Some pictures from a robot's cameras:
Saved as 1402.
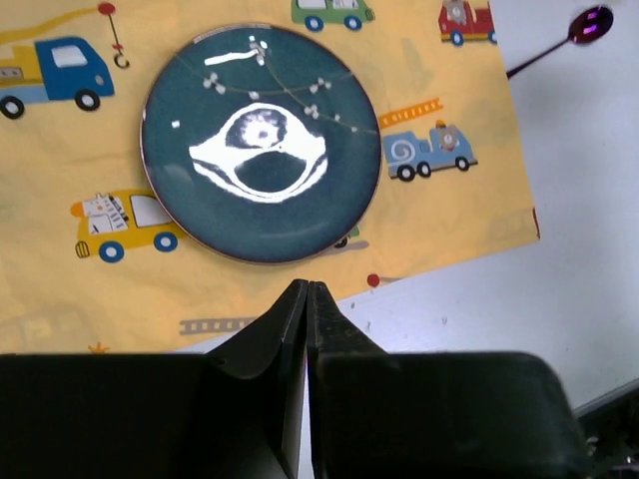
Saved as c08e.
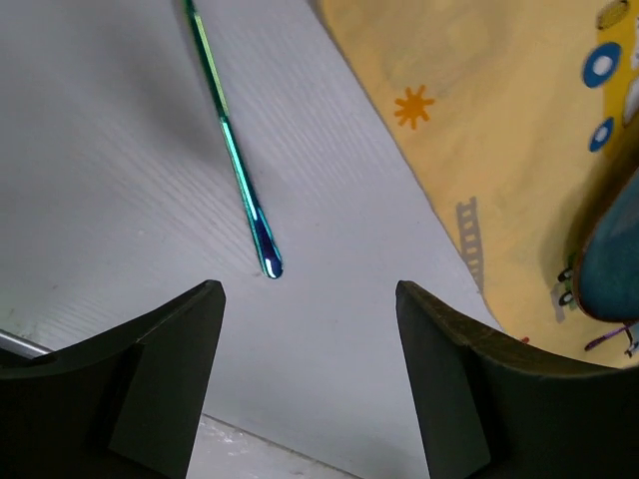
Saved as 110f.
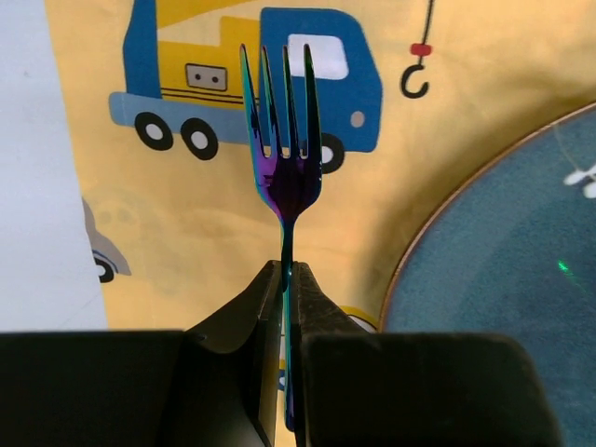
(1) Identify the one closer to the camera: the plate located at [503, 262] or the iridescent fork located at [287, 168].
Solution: The iridescent fork.
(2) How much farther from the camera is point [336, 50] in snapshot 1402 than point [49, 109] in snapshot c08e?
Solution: 9.6 inches.
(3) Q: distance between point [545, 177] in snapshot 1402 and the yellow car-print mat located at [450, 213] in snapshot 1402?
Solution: 5.7 inches.
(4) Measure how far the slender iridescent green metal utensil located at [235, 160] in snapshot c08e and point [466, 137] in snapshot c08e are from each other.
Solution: 4.5 inches.
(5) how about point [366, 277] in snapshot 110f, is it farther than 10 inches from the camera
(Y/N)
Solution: N.
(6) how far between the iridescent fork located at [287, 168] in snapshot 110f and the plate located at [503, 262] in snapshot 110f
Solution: 4.1 inches.
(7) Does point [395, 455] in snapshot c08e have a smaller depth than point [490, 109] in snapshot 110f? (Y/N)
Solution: N.
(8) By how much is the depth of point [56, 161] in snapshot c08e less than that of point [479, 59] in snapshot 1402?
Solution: 11.2 inches.
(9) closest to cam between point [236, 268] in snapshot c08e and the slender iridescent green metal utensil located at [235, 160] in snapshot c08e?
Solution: The slender iridescent green metal utensil located at [235, 160] in snapshot c08e.
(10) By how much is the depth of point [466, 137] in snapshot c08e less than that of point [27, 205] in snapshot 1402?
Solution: 4.4 inches.
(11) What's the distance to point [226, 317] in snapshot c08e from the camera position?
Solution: 9.3 inches.
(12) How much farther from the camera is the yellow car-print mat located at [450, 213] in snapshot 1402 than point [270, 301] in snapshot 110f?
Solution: 12.8 inches.
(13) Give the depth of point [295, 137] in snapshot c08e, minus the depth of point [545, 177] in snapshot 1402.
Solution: -11.4 inches.
